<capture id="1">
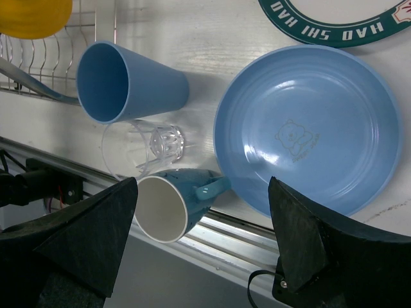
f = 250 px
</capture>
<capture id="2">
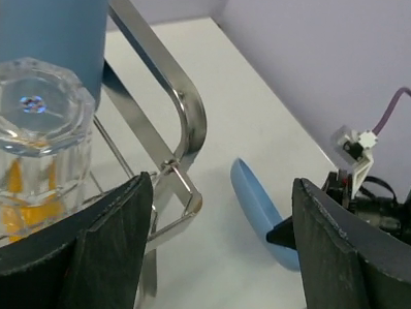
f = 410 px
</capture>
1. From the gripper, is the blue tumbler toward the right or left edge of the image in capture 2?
Left.
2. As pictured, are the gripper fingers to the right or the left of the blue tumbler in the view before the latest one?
Right.
